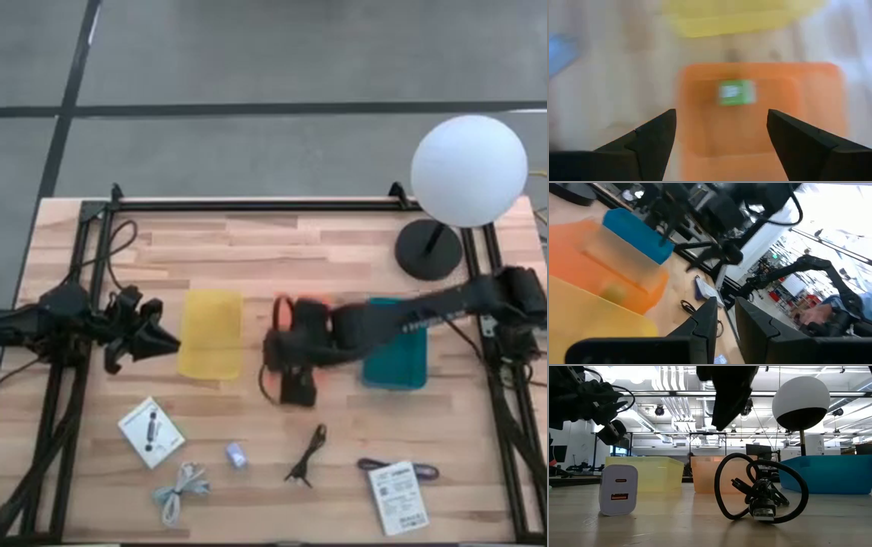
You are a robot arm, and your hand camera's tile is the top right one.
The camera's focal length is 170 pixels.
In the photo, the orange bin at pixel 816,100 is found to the right of the gripper.
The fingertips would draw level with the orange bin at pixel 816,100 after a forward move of 13 centimetres.
